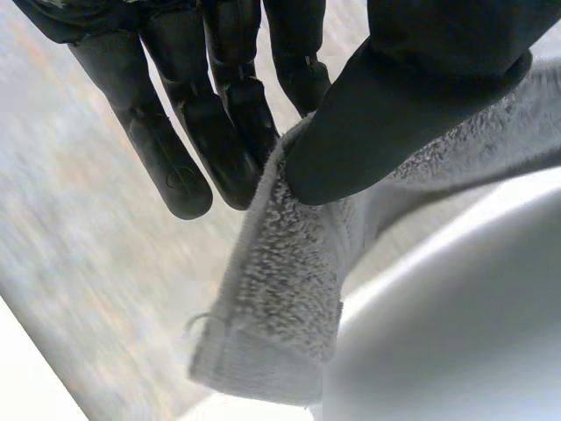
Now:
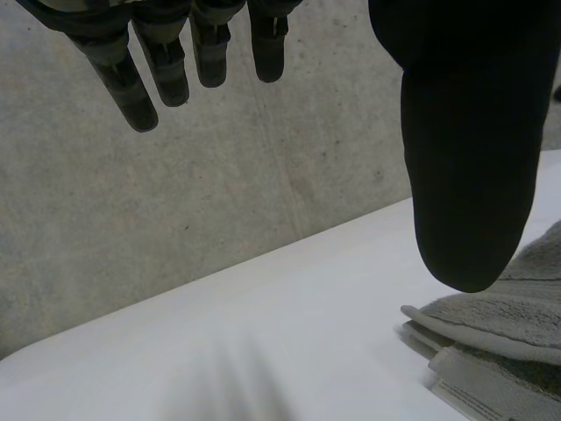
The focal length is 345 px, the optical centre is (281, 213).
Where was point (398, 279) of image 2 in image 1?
out of view
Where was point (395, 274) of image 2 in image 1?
out of view
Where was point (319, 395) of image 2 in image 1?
out of view
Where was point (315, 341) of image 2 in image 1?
out of view
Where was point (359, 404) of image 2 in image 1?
out of view
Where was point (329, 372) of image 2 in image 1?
out of view
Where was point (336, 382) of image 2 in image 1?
out of view
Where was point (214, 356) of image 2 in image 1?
out of view
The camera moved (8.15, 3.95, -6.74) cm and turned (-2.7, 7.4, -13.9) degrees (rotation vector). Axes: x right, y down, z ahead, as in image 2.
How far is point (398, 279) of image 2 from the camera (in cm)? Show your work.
In image 1: out of view, so can't triangulate
Estimated depth ≈ 40.0 cm
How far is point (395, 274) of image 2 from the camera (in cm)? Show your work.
In image 1: out of view, so can't triangulate
Estimated depth ≈ 41.5 cm
